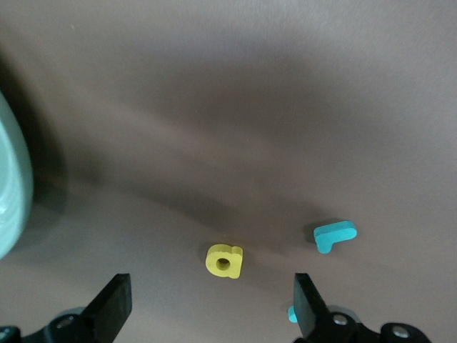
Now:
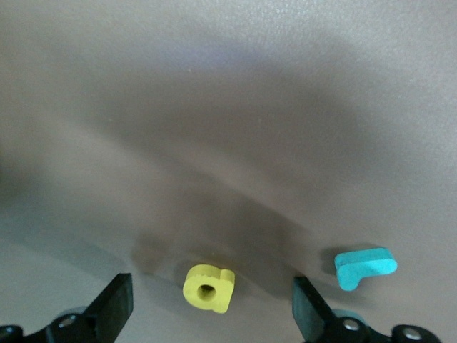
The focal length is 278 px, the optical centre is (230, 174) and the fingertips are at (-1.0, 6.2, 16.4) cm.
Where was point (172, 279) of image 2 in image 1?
[197, 256]
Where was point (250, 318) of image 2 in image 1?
[257, 280]
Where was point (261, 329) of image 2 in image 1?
[266, 288]
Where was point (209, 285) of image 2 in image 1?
[224, 258]
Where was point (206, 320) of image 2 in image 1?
[225, 285]
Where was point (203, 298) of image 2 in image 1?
[221, 268]
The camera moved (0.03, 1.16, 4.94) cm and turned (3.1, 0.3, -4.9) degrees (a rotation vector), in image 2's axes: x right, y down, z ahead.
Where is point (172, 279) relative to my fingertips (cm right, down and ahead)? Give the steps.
Match in image 1: (197, 256)
Lens distortion: small
With the camera's turn undone = (197, 256) rotated by (-3.1, -0.3, 4.9) degrees = (187, 269)
Disparity in x = 187 - 172 = 15 px
Pixels from centre = 187 - 230 = -43 px
Depth = (focal length * move right - pixels from centre * move ahead) / disparity = (278 * 0.03 - (-43) * 4.94) / 15 = (8.34 - (-212.42)) / 15 = 220.76 / 15 = 14.7 cm
Right of the camera = (x - centre x) * depth / focal length = (172 - 230) * 14.7 / 278 = -3.1 cm
Down from the camera = (y - centre y) * depth / focal length = (279 - 174) * 14.7 / 278 = 5.6 cm
Offset = (right, down, depth) - fingertips = (-3.1, 5.6, 14.7) - (-1.0, 6.2, 16.4) = (-2.1, -0.6, -1.7) cm
Between the fingers? maybe
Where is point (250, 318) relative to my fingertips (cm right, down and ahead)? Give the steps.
Match in image 1: (257, 280)
Lens distortion: small
With the camera's turn undone = (257, 280) rotated by (-3.1, -0.3, 4.9) degrees = (246, 299)
Disparity in y = 299 - 318 = -19 px
Pixels from centre = 299 - 174 = 125 px
Depth = (focal length * move down - pixels from centre * move ahead) / disparity = (278 * 1.16 - 125 * 4.94) / (-19) = (322.48 - 617.5) / (-19) = -295.02 / (-19) = 15.5 cm
Right of the camera = (x - centre x) * depth / focal length = (250 - 230) * 15.5 / 278 = 1.1 cm
Down from the camera = (y - centre y) * depth / focal length = (318 - 174) * 15.5 / 278 = 8.0 cm
Offset = (right, down, depth) - fingertips = (1.1, 8.0, 15.5) - (-1.0, 6.2, 16.4) = (2.1, 1.8, -0.9) cm
Between the fingers? no
